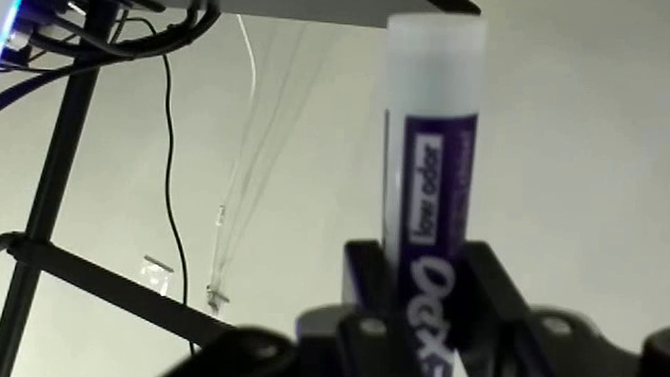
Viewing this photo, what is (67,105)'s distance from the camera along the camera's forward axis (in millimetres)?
833

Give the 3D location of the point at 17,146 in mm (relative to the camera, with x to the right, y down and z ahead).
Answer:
(-871, -117, 2079)

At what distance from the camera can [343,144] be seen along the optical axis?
1.544 m

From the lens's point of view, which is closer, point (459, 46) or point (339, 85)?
point (459, 46)

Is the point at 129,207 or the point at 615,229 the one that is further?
the point at 129,207

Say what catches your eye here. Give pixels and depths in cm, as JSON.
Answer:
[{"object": "marker", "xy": [429, 186], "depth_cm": 15.2}]

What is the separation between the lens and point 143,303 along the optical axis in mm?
746

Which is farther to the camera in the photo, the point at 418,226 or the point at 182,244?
the point at 182,244

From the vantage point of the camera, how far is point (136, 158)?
6.315 ft

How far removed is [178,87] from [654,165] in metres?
1.131

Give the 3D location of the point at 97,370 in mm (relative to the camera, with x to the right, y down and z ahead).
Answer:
(-566, 432, 1807)

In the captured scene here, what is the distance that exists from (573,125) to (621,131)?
0.249 feet

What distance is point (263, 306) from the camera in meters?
1.601

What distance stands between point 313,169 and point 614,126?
59.2 centimetres

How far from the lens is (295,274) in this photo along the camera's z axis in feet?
5.124

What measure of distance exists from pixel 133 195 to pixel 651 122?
120.8cm

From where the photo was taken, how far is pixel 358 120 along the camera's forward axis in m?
1.534

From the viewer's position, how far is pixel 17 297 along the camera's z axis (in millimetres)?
813
